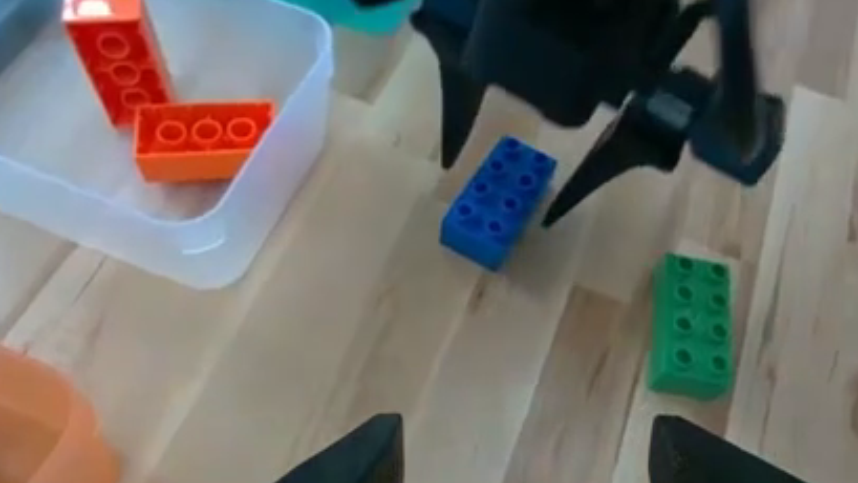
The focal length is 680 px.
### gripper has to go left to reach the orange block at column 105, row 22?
yes

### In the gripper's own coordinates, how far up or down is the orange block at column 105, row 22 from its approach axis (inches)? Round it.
3 inches up.

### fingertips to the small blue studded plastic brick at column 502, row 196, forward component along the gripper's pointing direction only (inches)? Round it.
9 inches.

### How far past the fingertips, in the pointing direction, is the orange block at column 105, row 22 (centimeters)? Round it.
22 centimeters forward.

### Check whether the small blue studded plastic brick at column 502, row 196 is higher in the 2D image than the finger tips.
Yes.

